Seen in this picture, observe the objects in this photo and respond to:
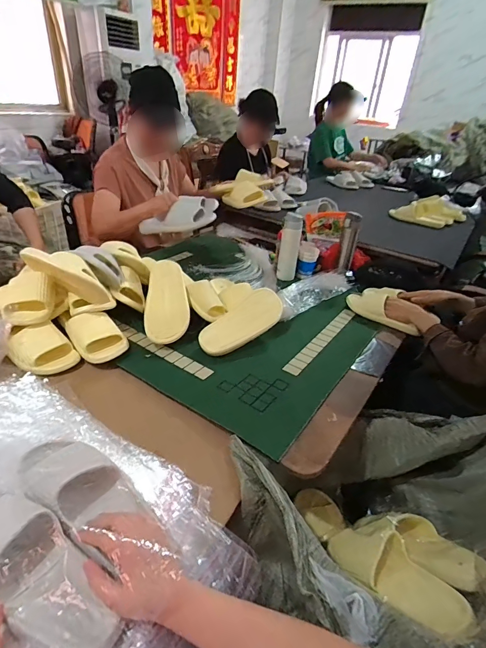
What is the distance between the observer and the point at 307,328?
0.999 meters

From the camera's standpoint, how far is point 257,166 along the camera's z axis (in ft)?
6.945

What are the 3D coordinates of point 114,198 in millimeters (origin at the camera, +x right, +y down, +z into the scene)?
(-465, -454, 1318)

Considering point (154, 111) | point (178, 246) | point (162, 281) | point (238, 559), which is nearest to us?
point (238, 559)

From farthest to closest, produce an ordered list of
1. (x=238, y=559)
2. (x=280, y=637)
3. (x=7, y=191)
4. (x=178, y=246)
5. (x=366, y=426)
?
(x=178, y=246), (x=7, y=191), (x=366, y=426), (x=238, y=559), (x=280, y=637)

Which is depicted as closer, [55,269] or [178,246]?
[55,269]

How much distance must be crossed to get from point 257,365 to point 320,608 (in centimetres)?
46.4

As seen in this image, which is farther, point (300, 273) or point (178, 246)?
point (178, 246)

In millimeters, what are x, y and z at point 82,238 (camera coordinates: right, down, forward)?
(-752, -400, 1697)

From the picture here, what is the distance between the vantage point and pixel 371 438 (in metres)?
0.811

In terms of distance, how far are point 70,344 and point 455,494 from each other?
88.2cm

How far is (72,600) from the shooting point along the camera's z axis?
1.342 ft

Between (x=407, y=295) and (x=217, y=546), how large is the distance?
84.4 cm

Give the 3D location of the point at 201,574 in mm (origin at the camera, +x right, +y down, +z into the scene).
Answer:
(-55, 331, 481)

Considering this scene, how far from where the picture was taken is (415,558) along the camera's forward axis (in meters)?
0.636

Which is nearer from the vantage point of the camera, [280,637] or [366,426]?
[280,637]

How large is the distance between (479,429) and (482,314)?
305mm

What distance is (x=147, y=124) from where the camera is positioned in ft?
4.365

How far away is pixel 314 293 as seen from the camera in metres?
1.190

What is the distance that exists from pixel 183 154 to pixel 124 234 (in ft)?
3.516

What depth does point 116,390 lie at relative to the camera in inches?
28.92

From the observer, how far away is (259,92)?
1833 mm

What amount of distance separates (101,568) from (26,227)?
1.088 meters
